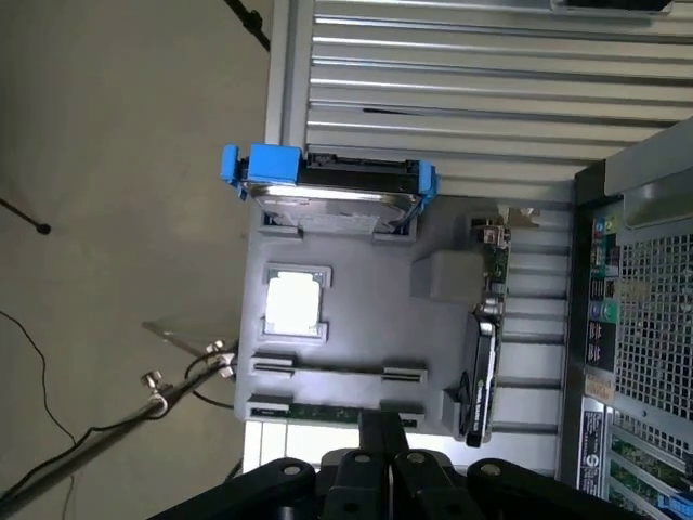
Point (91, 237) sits 1.249 metres from the camera.
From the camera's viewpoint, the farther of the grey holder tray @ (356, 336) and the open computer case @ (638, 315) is the grey holder tray.
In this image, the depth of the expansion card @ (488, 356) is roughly 0.292 metres.
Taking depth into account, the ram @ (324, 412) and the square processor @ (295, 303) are 0.094 metres apart.
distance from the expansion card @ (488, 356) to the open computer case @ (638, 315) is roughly 0.112 metres
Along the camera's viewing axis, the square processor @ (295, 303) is 0.358 metres out.
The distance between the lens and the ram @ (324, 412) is 0.357 metres.
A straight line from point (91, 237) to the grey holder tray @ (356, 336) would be 1.172 metres long.
